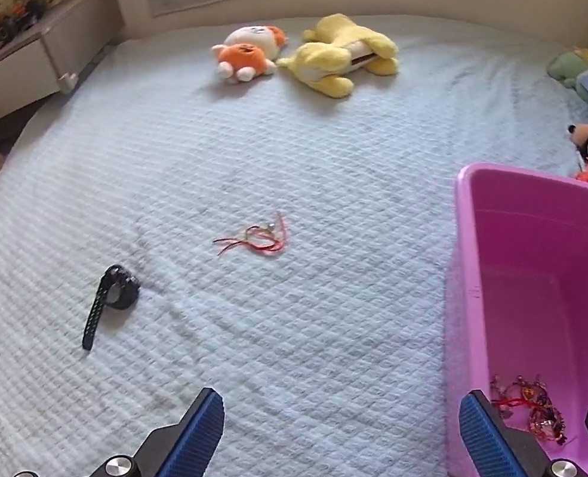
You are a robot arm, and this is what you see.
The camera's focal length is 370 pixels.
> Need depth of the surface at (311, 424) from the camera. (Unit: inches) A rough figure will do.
The surface at (311, 424) sits about 16 in away.
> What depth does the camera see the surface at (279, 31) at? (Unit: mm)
The surface at (279, 31) sits about 833 mm away.
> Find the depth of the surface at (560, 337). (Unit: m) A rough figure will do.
Maybe 0.42 m.
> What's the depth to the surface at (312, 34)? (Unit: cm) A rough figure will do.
Depth: 89 cm.
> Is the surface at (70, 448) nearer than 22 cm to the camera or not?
No
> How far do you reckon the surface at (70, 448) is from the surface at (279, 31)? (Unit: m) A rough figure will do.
I'd say 0.96 m.
